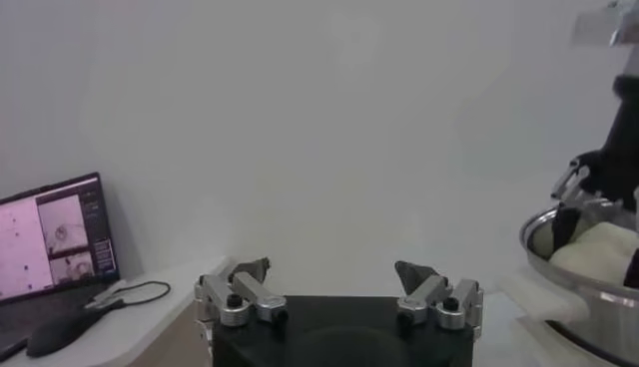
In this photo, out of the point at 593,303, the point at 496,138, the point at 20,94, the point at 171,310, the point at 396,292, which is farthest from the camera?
the point at 20,94

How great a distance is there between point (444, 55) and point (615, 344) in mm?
521

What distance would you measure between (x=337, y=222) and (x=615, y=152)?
0.480m

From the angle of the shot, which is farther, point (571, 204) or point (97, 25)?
point (97, 25)

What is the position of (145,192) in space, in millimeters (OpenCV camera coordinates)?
(-403, 18, 750)

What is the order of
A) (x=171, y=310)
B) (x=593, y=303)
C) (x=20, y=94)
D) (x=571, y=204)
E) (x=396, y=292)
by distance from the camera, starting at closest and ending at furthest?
(x=593, y=303)
(x=571, y=204)
(x=171, y=310)
(x=396, y=292)
(x=20, y=94)

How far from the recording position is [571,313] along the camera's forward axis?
11.23 inches

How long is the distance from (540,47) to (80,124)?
0.979 m

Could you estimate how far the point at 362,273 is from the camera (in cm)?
70.3

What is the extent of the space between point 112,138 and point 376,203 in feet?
2.017

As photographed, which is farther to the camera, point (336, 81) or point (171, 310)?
point (336, 81)

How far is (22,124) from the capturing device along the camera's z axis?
0.774 meters

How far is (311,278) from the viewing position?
0.721m

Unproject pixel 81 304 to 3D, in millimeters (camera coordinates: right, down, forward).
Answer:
(-465, 232, 631)

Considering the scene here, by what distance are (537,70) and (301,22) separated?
459 mm

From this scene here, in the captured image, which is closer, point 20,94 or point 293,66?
point 293,66

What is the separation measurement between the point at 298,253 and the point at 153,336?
328mm

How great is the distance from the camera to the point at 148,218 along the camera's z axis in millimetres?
757

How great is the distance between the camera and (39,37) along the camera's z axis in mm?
739

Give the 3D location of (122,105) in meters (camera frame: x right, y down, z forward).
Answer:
(-0.447, -0.179, 0.733)

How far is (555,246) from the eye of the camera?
412 millimetres

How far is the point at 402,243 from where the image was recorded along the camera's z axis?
0.684m

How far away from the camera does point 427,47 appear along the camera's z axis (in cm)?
62.8
